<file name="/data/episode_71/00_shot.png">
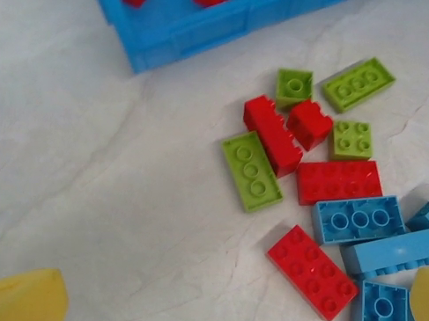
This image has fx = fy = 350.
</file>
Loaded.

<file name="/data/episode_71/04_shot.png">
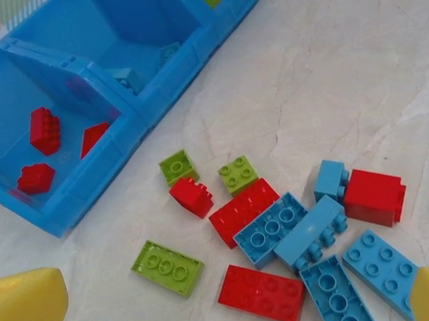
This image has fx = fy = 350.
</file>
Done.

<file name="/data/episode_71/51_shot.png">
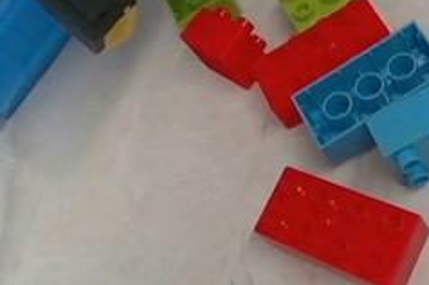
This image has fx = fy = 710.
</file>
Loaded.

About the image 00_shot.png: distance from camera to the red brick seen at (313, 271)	24.7 centimetres
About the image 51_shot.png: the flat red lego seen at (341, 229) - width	3.2 centimetres
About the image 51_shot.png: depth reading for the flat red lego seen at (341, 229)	28.1 centimetres
